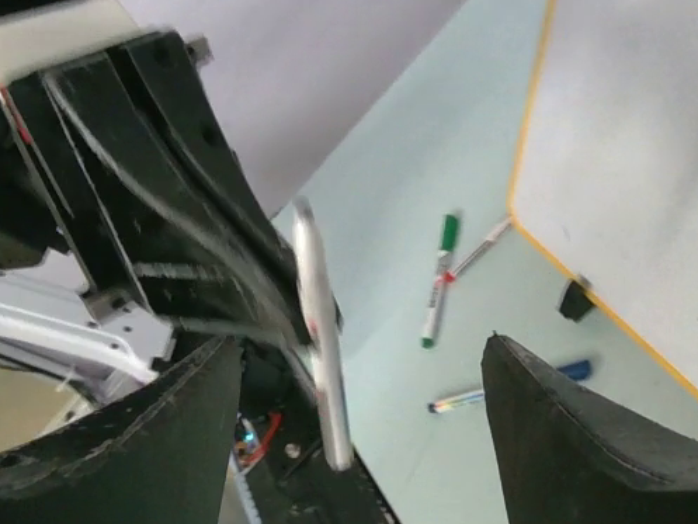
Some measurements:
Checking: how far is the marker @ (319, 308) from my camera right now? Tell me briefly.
In this image, the depth of the marker @ (319, 308) is roughly 0.188 m.
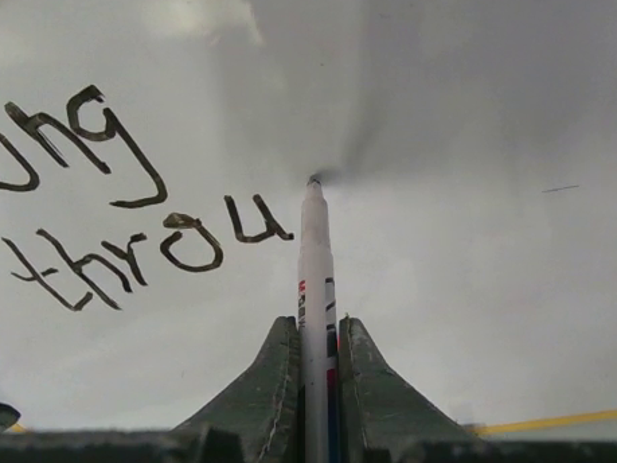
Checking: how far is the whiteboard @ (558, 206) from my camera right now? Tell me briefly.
In this image, the depth of the whiteboard @ (558, 206) is roughly 0.194 m.
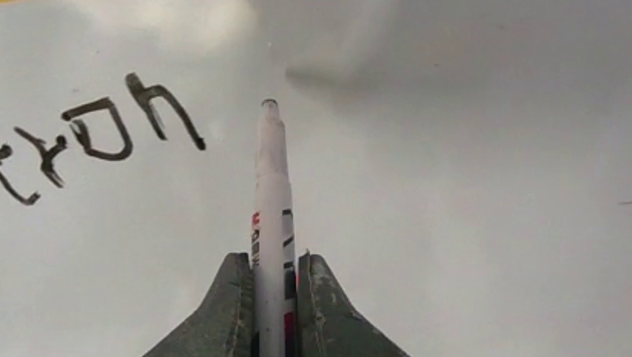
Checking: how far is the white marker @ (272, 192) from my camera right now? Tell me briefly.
In this image, the depth of the white marker @ (272, 192) is roughly 0.142 m.
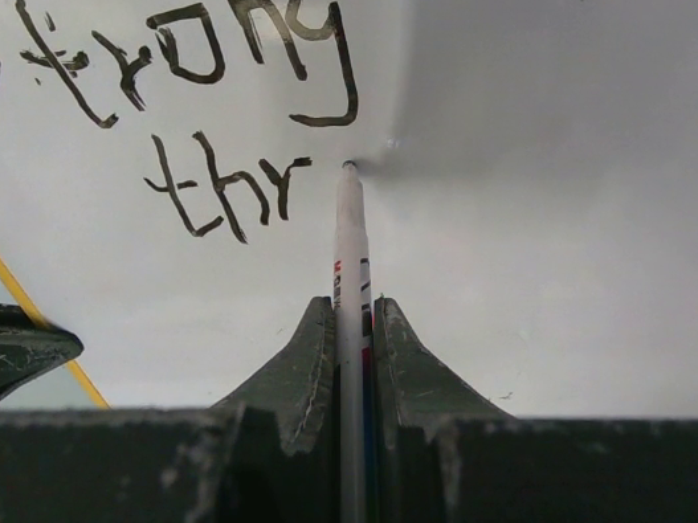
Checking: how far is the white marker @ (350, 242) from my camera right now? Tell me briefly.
In this image, the depth of the white marker @ (350, 242) is roughly 0.151 m.
